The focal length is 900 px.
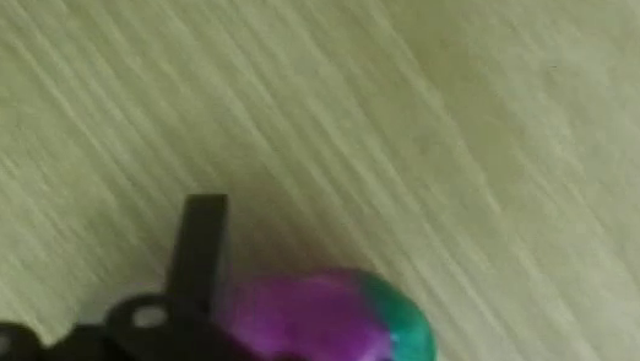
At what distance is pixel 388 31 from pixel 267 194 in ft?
0.154

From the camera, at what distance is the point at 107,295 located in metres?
0.219

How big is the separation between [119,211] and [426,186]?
0.072 meters

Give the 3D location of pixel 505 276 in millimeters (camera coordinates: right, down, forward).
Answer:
(43, 22, 212)

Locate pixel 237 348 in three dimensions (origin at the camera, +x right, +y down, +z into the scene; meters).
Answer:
(-0.010, 0.020, 0.110)

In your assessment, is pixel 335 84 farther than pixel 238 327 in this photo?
Yes

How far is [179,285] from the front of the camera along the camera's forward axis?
128 millimetres

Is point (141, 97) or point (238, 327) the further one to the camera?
point (141, 97)

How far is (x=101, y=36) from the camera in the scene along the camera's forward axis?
8.01 inches

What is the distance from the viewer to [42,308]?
0.727 ft

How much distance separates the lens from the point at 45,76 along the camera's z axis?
207 mm

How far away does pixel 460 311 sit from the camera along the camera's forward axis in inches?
8.44

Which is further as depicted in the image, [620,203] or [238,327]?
[620,203]

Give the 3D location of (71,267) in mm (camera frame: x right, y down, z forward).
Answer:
(-60, 21, 218)

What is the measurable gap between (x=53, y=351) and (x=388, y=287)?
0.288ft

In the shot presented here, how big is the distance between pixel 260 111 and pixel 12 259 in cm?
7.1

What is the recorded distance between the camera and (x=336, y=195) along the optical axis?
209mm

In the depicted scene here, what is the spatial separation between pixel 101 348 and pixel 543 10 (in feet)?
0.413

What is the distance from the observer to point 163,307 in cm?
11.7

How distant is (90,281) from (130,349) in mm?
114

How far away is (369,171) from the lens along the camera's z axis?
0.680ft
